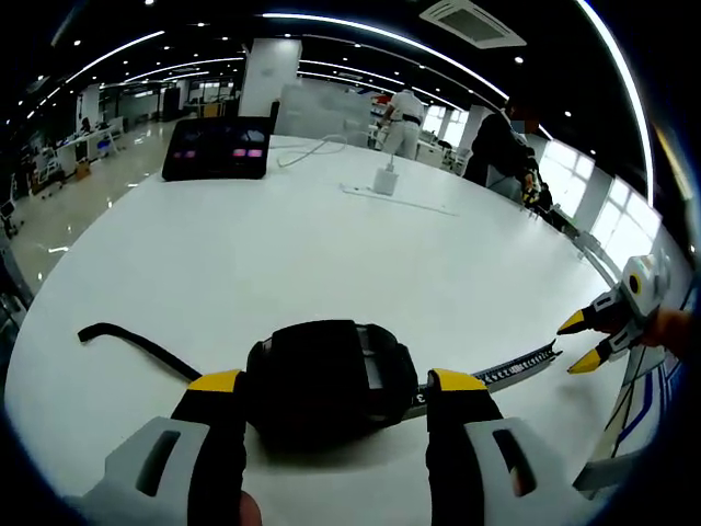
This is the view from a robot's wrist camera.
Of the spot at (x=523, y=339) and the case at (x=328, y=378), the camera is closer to the case at (x=328, y=378).
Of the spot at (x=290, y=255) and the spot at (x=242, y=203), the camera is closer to the spot at (x=290, y=255).
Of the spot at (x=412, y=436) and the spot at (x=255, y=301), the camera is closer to the spot at (x=412, y=436).
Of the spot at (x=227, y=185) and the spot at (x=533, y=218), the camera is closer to the spot at (x=227, y=185).
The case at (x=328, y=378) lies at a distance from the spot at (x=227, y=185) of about 41 cm.
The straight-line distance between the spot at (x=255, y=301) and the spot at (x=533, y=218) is 148 cm.
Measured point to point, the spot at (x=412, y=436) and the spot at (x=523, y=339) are 22 cm apart.
